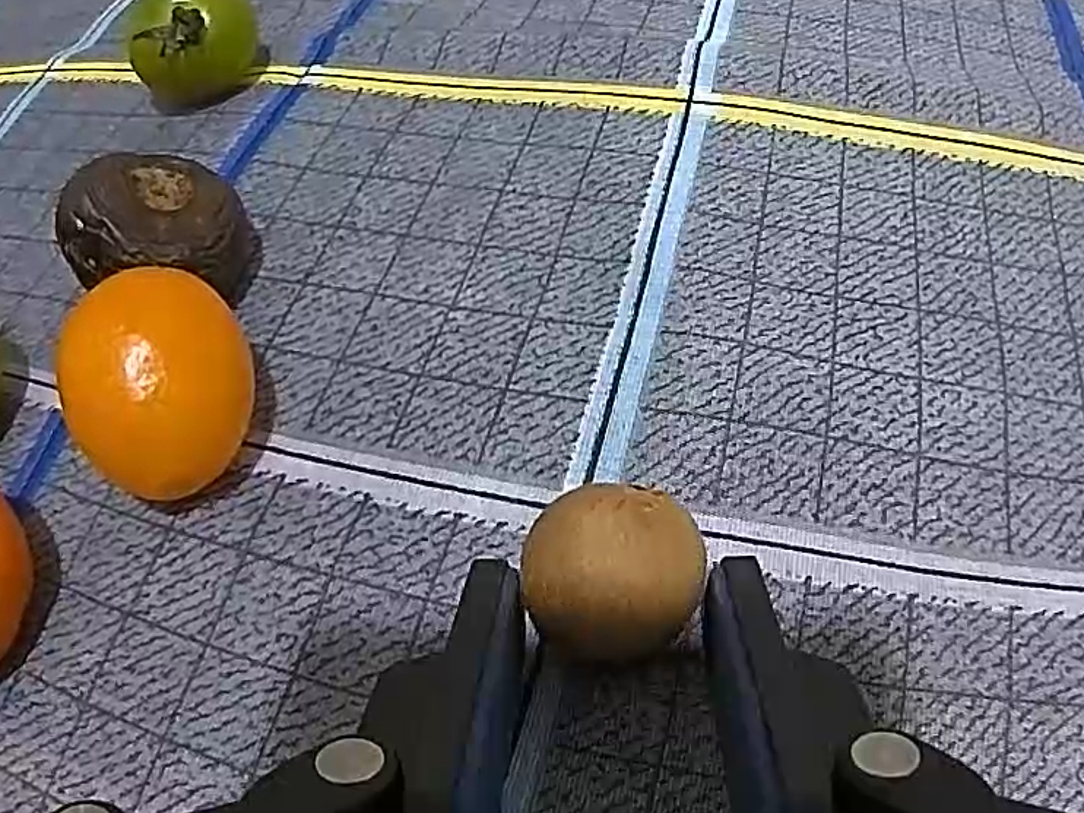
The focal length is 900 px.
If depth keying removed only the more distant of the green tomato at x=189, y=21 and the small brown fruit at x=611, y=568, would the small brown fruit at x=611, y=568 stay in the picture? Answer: Yes.
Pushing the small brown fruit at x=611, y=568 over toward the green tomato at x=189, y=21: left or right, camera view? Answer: Left.
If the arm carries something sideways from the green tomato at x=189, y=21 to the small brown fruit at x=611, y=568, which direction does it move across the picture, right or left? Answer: Right.
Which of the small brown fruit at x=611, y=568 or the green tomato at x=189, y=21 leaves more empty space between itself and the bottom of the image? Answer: The green tomato.
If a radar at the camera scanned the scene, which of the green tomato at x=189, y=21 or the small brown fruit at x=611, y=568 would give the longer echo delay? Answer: The green tomato.
